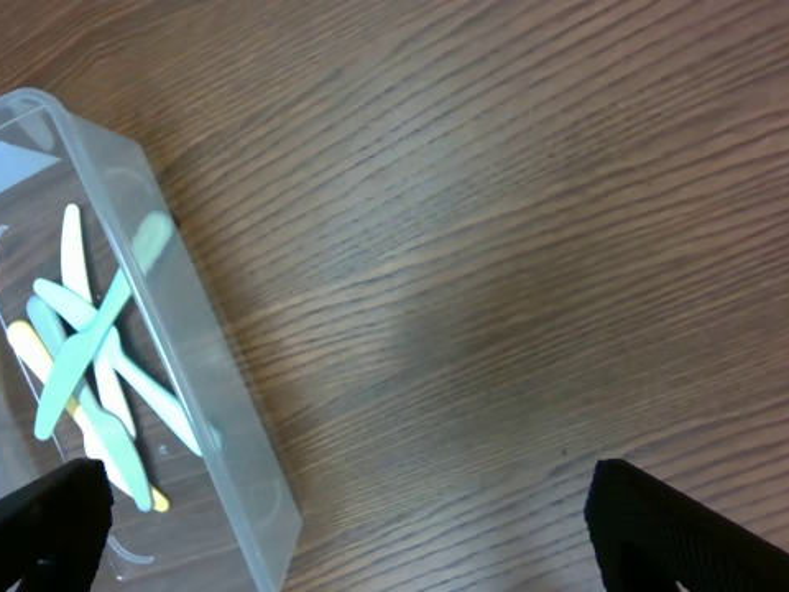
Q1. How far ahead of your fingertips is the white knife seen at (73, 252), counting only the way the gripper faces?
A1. 10.9 inches.

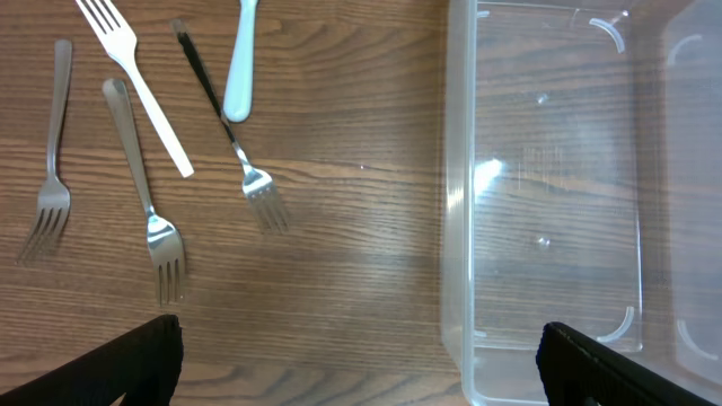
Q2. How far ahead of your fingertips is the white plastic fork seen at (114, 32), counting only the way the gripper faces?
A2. 10.4 inches.

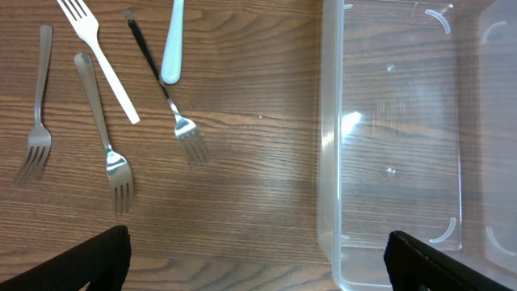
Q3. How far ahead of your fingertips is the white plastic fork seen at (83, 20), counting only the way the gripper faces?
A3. 10.4 inches.

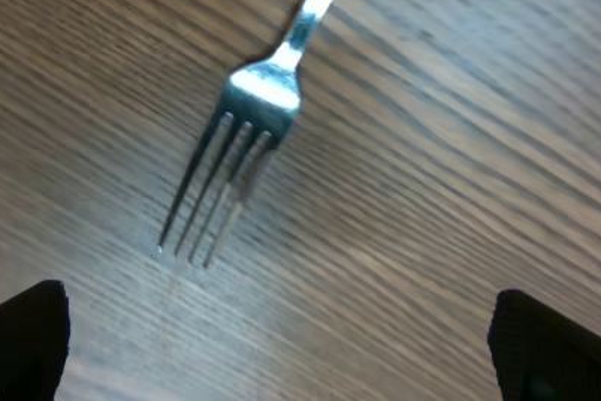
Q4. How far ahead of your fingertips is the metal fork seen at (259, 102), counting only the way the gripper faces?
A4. 2.8 inches.

